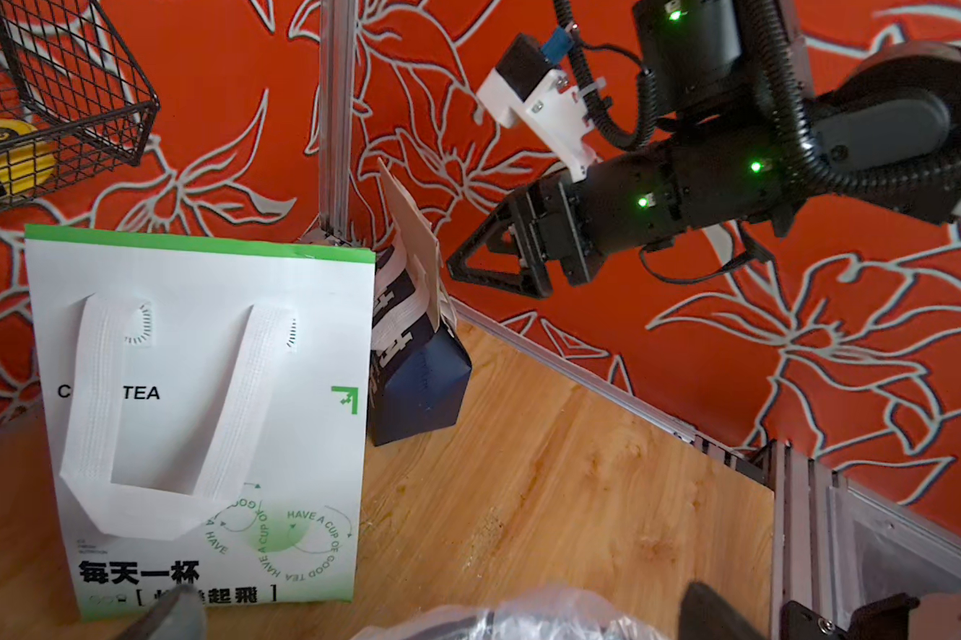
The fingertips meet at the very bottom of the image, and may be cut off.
Measured at the fingertips, my distance to the white-and-green bag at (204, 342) is 10.3 inches.
